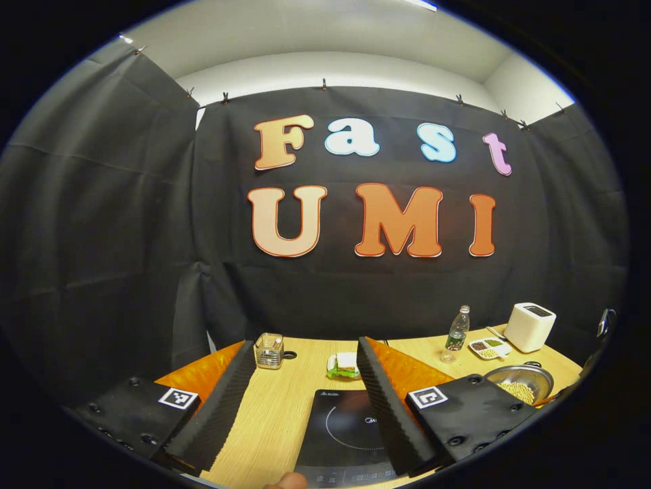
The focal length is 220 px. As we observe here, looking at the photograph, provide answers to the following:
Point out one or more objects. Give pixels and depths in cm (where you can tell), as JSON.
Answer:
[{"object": "white boxy toaster", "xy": [529, 327]}, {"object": "flat black induction cooktop", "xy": [344, 435]}, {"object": "plate", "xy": [344, 365], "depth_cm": 51.1}, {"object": "clear plastic water bottle", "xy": [457, 333]}, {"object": "white divided snack tray", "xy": [489, 349]}, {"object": "small clear glass holder", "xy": [269, 350]}]

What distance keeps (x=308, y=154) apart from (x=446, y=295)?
2.860ft

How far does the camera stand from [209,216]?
31.54 inches

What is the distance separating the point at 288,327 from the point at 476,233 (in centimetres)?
93.0

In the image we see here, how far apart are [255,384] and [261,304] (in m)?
0.43

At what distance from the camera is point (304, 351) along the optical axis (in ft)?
2.15

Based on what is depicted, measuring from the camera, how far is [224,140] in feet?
2.65

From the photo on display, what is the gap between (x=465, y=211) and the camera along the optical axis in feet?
2.56

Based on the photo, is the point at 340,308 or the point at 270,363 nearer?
the point at 270,363

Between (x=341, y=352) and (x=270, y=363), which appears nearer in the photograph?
(x=270, y=363)

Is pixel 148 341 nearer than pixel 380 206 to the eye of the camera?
Yes

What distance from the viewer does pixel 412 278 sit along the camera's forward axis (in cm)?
79.8

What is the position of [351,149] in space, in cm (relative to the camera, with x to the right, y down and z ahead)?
(11.5, -43.6, 80.5)

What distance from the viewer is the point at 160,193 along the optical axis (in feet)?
1.84

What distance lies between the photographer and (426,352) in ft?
2.05

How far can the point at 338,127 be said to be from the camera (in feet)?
2.64

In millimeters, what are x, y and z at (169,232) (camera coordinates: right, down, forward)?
(-537, -51, 613)

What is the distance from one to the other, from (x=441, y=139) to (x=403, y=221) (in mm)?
500
